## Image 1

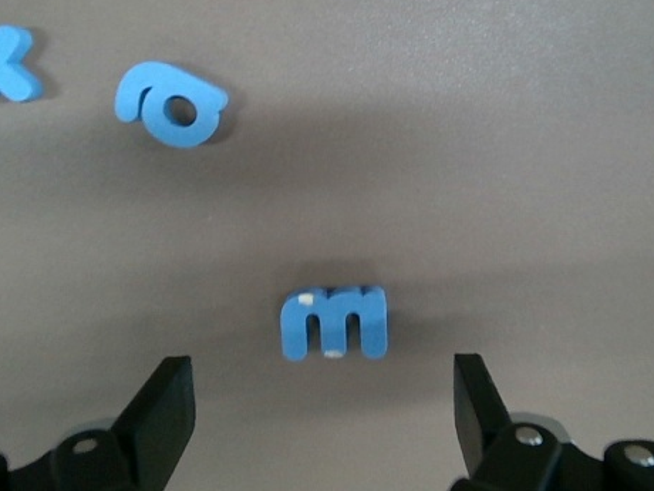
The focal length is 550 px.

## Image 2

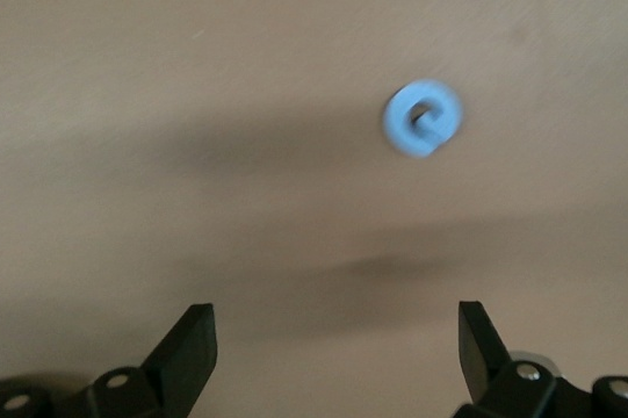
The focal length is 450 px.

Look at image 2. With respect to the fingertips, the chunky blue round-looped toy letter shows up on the right side of the frame.
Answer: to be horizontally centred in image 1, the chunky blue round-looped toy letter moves right.
